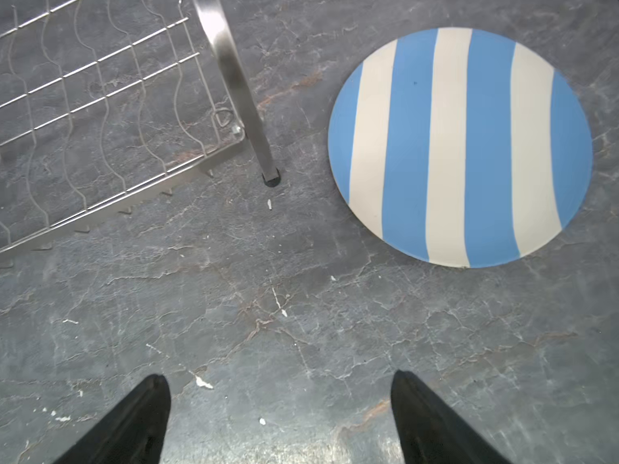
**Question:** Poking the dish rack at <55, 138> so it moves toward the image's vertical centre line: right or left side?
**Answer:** left

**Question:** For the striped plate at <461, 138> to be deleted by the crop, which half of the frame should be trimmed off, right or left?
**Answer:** right

